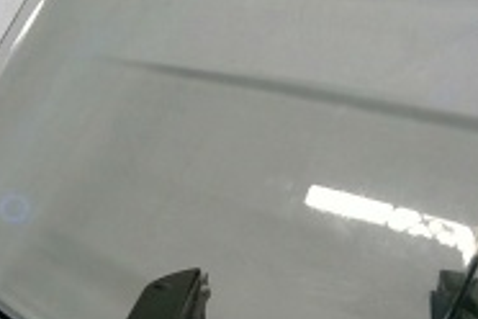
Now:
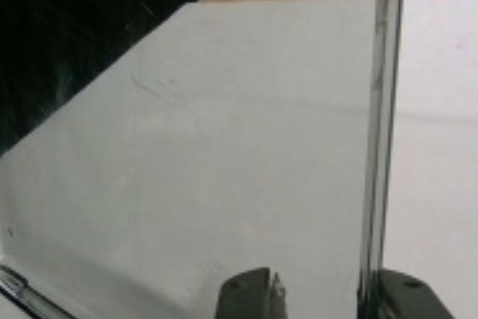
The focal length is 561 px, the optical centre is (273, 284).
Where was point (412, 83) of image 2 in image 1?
out of view
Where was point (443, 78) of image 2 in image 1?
out of view
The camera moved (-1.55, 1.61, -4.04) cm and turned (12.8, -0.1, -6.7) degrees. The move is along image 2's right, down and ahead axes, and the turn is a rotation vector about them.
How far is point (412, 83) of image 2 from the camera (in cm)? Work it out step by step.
In image 1: out of view, so can't triangulate
Depth ≈ 27.7 cm
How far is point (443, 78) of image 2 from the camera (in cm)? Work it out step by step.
In image 1: out of view, so can't triangulate
Depth ≈ 27.1 cm
